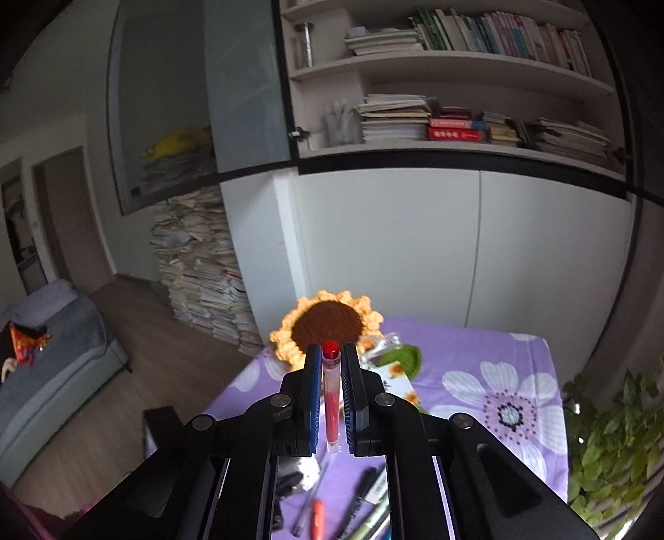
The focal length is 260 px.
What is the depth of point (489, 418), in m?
0.296
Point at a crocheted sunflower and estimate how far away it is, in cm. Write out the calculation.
Position in the image: (340, 317)
Opposite edges: (270, 340), (377, 312)
Apparent size = sqrt((377 - 270)**2 + (340 - 312)**2) = 111 px
Physical size ~ 21.0 cm
Depth = focal length * physical size / apparent size = 260 * 21.0 / 111 = 49.2 cm
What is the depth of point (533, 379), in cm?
32.5
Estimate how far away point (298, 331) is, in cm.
46.2
